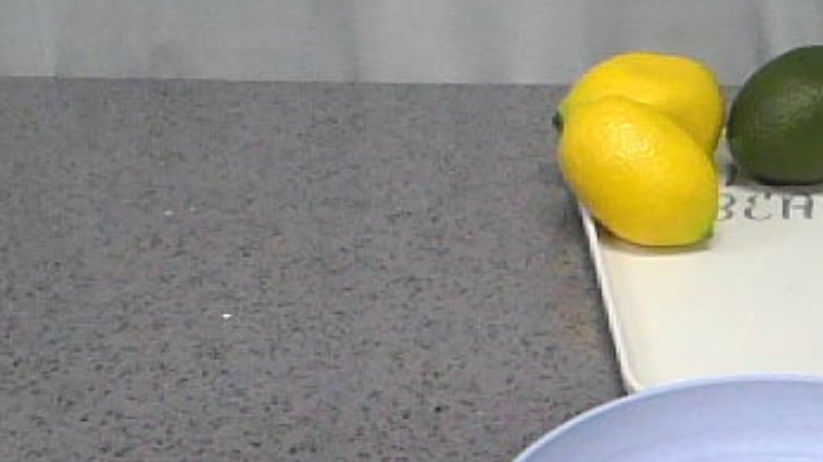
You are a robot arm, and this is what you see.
How far is the whole lemon at (645, 179) from me, looking through this camera? In centimeters, please.
51.2cm
Determine the length of the whole lemon at (645, 179). In centimeters, please.
8.4cm
Test: the whole lemon at (645, 179) width greater than 10cm? (Y/N)
N
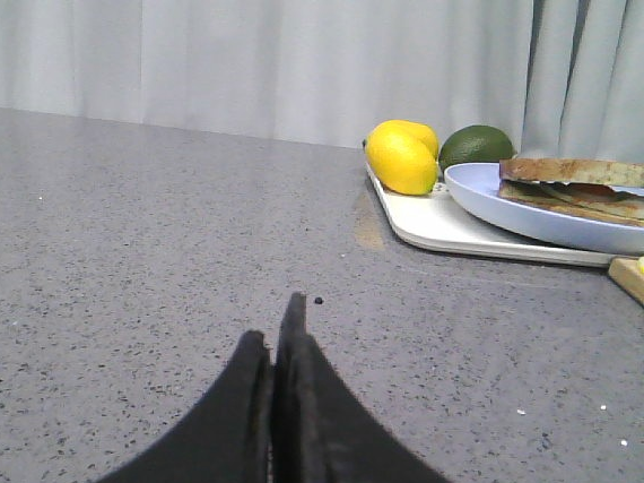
How far is the whole lemon at (401, 161) from me, looking through this camera? In centimeters, please.
54.7cm
